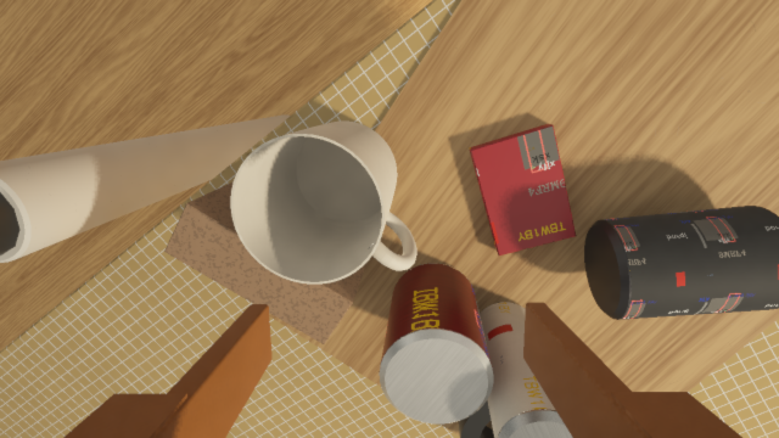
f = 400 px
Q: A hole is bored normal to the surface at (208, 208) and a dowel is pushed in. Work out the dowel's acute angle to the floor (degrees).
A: Approx. 1 deg
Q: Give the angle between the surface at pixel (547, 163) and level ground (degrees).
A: Approx. 0 deg
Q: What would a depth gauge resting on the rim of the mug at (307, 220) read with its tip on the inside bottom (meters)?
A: Approx. 0.111 m
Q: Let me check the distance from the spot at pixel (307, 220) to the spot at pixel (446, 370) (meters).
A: Approx. 0.153 m
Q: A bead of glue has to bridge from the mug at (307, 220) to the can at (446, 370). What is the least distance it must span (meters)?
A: Approx. 0.030 m
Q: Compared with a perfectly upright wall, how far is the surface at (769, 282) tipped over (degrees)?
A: Approx. 89 deg
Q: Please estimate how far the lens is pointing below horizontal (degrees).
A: Approx. 72 deg
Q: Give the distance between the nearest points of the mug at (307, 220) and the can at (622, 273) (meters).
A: Approx. 0.134 m
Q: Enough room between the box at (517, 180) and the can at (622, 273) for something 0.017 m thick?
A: Nope
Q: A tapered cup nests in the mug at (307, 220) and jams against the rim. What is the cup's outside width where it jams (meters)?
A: Approx. 0.086 m
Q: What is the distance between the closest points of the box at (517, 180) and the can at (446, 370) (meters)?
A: Approx. 0.034 m
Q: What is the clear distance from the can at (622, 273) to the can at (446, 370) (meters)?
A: Approx. 0.091 m
